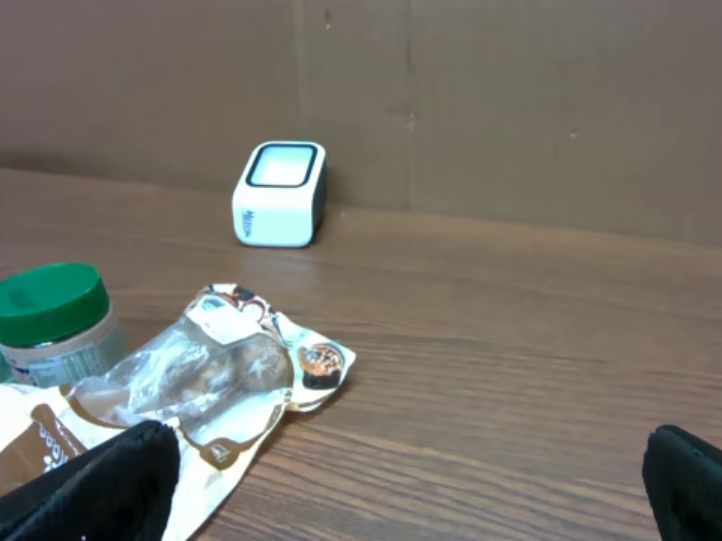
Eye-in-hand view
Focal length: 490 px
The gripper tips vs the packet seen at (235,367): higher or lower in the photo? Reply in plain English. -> The gripper tips are lower in the photo.
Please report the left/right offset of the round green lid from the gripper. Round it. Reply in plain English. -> 23 cm to the left to line up with the round green lid.
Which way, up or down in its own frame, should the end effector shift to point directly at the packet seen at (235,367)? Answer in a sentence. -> In the gripper frame, pointing straight at the packet seen at (235,367) requires the gripper to move down.
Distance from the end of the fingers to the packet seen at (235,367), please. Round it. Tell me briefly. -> 26 cm, roughly.
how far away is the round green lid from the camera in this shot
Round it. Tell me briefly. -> Somewhere near 30 cm.
